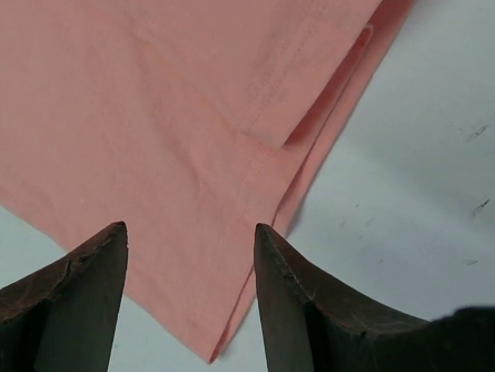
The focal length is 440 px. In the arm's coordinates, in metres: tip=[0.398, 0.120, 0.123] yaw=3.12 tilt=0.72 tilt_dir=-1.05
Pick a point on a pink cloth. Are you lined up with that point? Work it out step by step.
Pink cloth: pixel (159, 74)
Going straight down, the gripper lands at: (276, 163)
Error right in the picture ~ -0.073 m
Error up in the picture ~ 0.047 m
Picture right, in the arm's axes = (cos(yaw), sin(yaw)) = (cos(3.12), sin(3.12)) = (-1.000, 0.022)
Picture up, in the arm's axes = (-sin(yaw), cos(yaw)) = (-0.022, -1.000)
Move = error right * picture right + error up * picture up = -0.073 * (-1.000, 0.022) + 0.047 * (-0.022, -1.000) = (0.072, -0.049) m
Goal = tip + move = (0.398, 0.120) + (0.072, -0.049) = (0.470, 0.071) m
Length of the move = sqrt(0.072**2 + (-0.049)**2) = 0.087 m
Lined up (within 0.02 m)? 0.087 >= 0.02, so no
